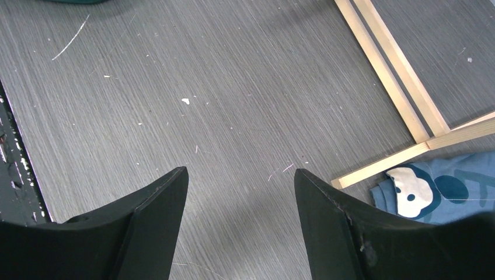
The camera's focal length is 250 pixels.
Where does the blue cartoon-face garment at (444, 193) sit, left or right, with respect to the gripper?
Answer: That's right.
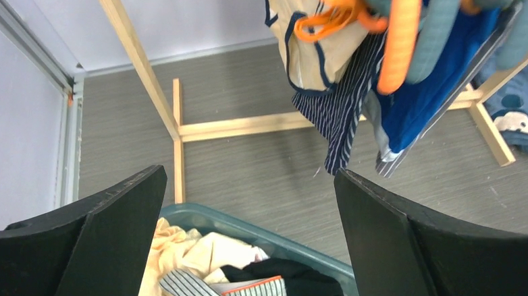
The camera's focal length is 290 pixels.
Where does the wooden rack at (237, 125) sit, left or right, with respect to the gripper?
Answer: That's left.
